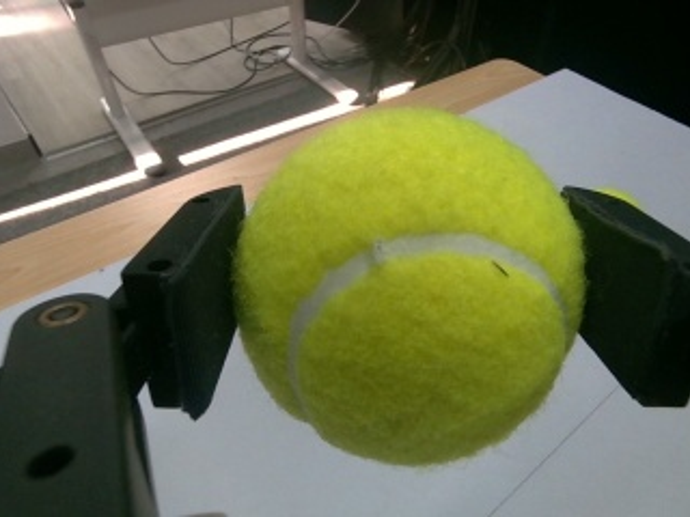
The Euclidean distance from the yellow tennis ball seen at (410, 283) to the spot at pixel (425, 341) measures 1.0 cm.
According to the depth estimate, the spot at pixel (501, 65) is 65.7 cm from the camera.
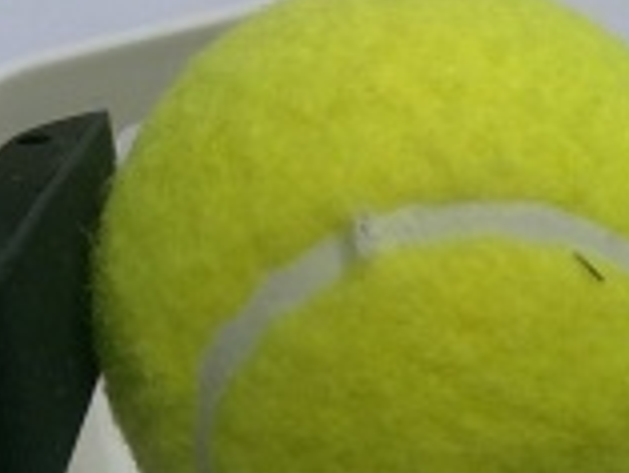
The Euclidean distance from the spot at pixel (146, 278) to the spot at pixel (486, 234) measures 3.5 cm.
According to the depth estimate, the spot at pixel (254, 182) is 7.9 cm from the camera.
